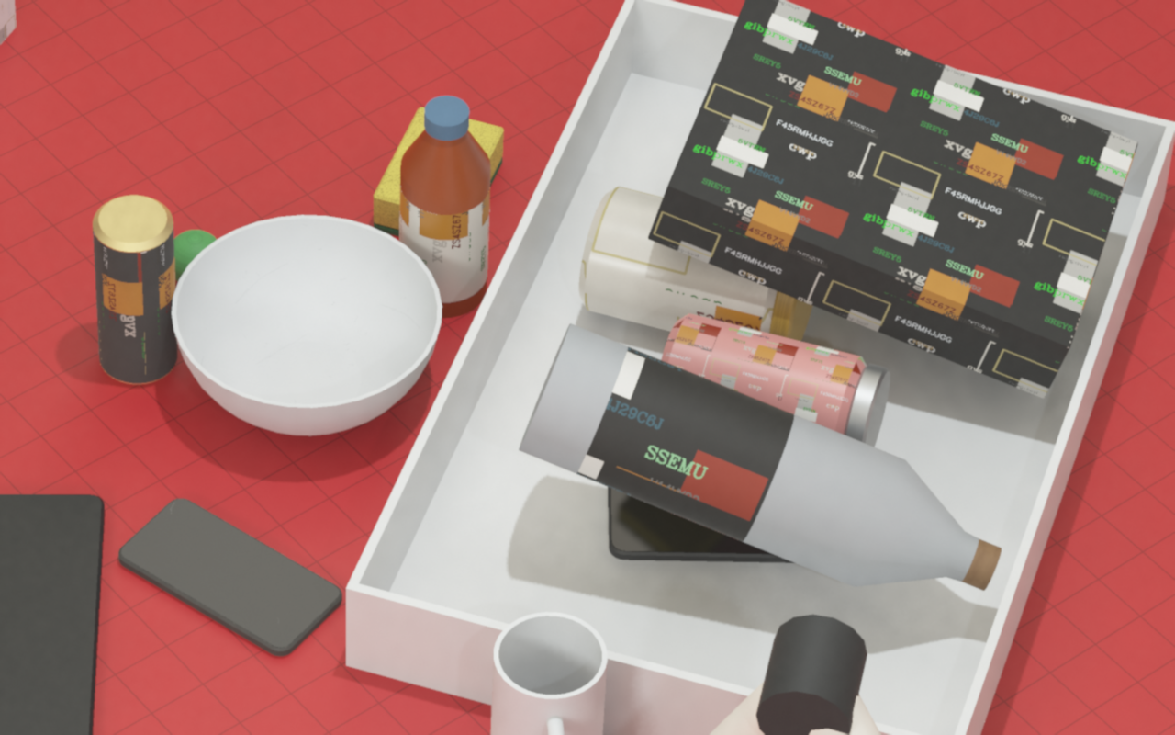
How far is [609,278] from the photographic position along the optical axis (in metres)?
3.301

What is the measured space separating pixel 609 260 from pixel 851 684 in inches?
23.62

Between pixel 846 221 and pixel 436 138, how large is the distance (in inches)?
10.97

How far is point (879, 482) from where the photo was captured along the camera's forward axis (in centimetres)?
310.3

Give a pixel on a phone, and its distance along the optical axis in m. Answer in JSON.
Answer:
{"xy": [230, 577], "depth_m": 3.174}

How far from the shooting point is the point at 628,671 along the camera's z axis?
3.053 m

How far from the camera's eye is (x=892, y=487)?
3.104 meters

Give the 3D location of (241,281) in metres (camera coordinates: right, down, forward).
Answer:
(-0.235, -0.058, 3.322)

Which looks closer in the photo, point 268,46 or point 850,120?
point 850,120

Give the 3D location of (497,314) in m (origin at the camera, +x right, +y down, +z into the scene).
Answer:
(-0.061, -0.035, 3.288)

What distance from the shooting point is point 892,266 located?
10.570 feet

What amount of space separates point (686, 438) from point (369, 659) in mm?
248

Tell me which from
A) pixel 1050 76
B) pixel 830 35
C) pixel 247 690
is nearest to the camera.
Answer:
pixel 247 690

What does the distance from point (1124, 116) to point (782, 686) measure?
79.3cm

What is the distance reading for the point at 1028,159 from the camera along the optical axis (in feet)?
10.848

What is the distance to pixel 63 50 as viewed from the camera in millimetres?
3528

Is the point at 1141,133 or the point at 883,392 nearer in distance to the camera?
the point at 883,392

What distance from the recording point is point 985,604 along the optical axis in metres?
3.189
